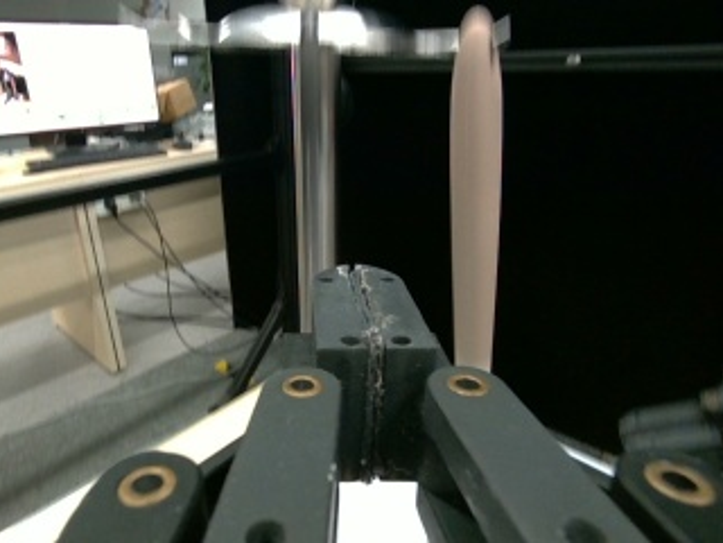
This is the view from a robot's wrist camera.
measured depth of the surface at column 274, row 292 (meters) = 1.620
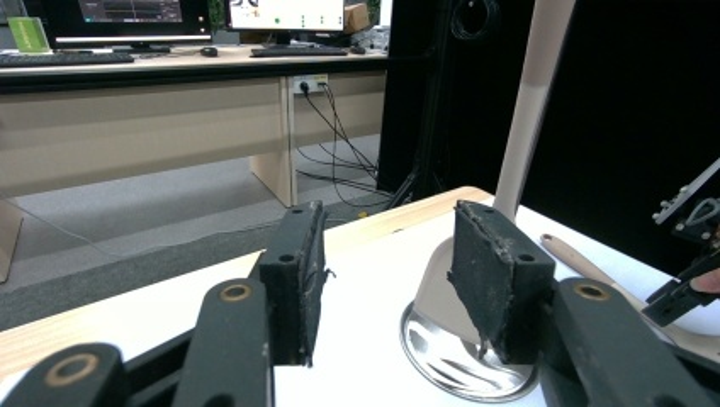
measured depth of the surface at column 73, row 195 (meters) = 1.866
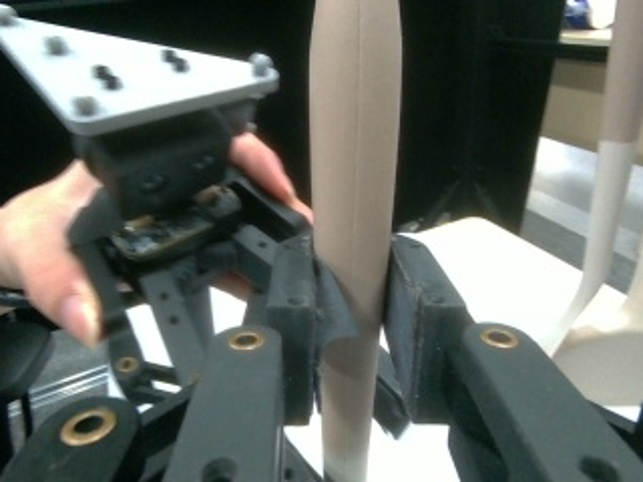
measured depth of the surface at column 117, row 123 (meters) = 0.131
